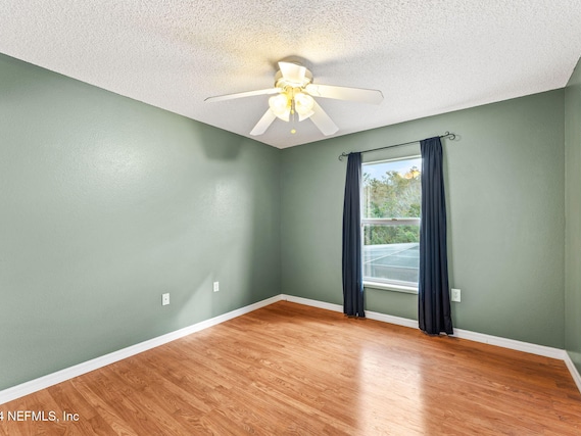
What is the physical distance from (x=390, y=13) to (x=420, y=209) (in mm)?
2188

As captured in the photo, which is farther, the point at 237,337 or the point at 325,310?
the point at 325,310

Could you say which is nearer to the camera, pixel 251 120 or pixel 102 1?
pixel 102 1

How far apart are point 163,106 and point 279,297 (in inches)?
121

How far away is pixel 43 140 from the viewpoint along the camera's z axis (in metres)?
2.20

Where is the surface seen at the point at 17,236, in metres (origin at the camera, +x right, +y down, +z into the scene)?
(-1.99, 0.13, 2.08)

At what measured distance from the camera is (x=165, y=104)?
2.87 meters

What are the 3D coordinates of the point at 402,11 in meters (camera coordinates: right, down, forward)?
(0.64, -1.17, 1.59)

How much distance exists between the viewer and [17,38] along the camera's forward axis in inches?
72.4

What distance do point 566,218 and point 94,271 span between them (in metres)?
4.12

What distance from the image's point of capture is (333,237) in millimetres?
3971

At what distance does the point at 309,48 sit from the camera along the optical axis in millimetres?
1924

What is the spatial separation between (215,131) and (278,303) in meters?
2.62

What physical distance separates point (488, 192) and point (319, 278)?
2.32 m

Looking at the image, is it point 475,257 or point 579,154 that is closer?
point 579,154

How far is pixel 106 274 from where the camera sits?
8.35ft

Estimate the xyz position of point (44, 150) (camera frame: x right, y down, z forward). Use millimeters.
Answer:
(-1907, -523, 2202)

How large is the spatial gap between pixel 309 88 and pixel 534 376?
9.38 ft

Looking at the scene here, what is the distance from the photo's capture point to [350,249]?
3711mm

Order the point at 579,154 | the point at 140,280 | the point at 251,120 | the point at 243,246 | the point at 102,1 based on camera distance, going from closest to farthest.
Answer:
the point at 102,1
the point at 579,154
the point at 140,280
the point at 251,120
the point at 243,246

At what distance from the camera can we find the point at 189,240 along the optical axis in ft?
10.6

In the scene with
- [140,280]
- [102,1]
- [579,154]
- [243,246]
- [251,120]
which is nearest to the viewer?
[102,1]

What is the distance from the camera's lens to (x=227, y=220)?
144 inches
